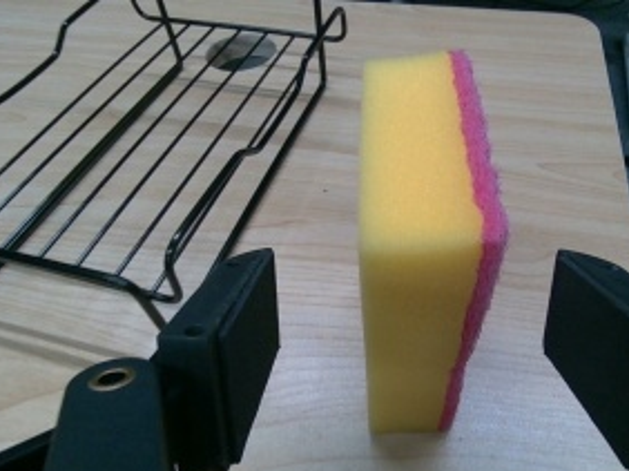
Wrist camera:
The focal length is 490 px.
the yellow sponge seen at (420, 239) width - 2.8 cm.
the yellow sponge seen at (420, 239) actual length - 12.4 cm.
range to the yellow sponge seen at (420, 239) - 9.4 cm.
